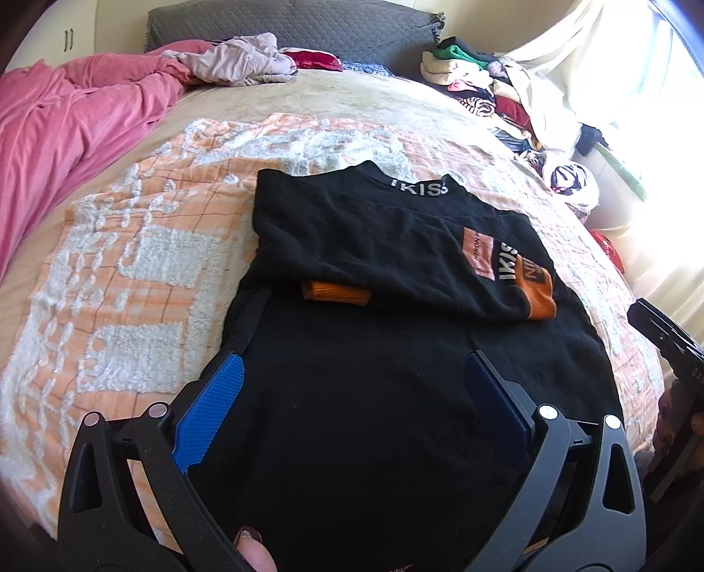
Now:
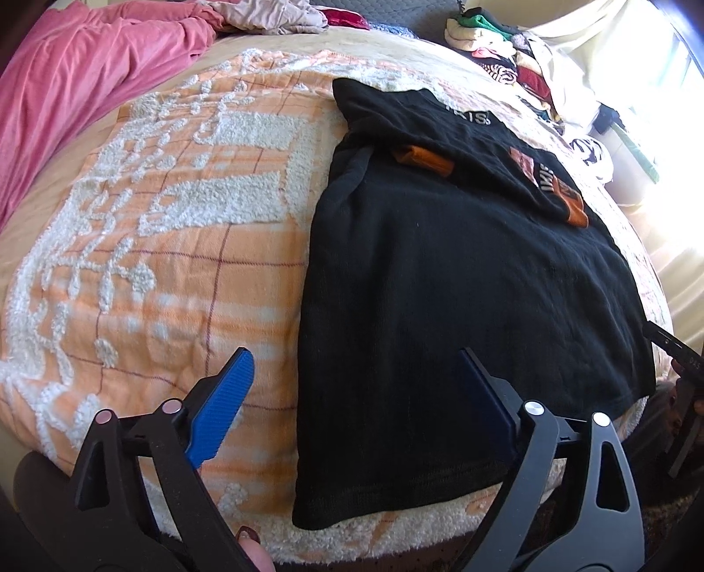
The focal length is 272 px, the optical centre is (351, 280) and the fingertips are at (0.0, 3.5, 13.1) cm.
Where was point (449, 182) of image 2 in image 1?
[364, 315]
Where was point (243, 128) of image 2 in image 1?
[159, 254]
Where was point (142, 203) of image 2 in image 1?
[81, 343]
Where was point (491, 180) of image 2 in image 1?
[418, 304]
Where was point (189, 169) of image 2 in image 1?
[112, 310]
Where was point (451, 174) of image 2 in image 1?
[368, 304]
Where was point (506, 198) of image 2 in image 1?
[440, 319]
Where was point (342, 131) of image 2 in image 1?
[253, 251]
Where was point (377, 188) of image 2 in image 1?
[261, 355]
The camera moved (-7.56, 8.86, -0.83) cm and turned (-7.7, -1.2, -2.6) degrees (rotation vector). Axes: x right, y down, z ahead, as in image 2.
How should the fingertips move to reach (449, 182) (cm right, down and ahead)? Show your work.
Same point in image 1: (364, 315)
Lens distortion: too large to triangulate
Depth ≈ 22.0 cm
Right of the camera ≈ 8.8 cm
Down from the camera ≈ -8.7 cm
From the fingertips = (right, down, depth) - fingertips = (8.8, -8.7, 22.0) - (0.0, 3.5, 13.1) = (8.8, -12.2, 8.9) cm
If I closed now, would that point be between the fingertips? no
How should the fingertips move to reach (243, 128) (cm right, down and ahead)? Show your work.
Same point in image 1: (159, 254)
Lens distortion: too large to triangulate
Depth ≈ 22.5 cm
Right of the camera ≈ -10.7 cm
Down from the camera ≈ -15.2 cm
From the fingertips = (right, down, depth) - fingertips = (-10.7, -15.2, 22.5) - (0.0, 3.5, 13.1) = (-10.7, -18.7, 9.4) cm
If I closed now, would that point be between the fingertips? no
